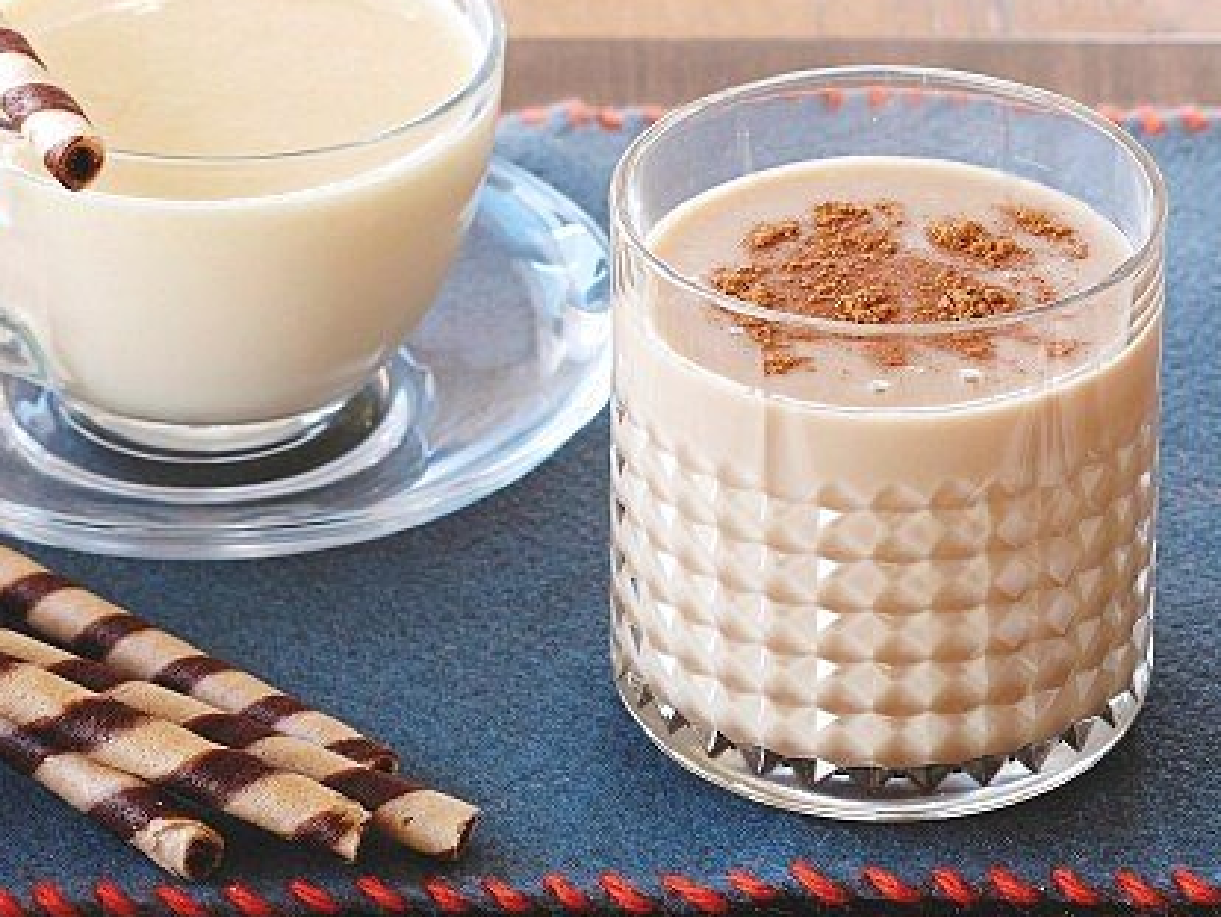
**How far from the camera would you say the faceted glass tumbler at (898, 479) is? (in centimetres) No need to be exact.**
~82 centimetres

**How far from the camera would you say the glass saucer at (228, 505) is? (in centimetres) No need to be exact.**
~91 centimetres

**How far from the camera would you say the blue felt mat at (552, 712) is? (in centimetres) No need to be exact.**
~86 centimetres

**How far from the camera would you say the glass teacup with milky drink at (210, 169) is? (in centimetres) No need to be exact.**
~89 centimetres

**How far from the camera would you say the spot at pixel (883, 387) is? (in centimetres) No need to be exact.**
~81 centimetres

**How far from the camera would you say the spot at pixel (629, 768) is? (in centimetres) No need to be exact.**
~85 centimetres

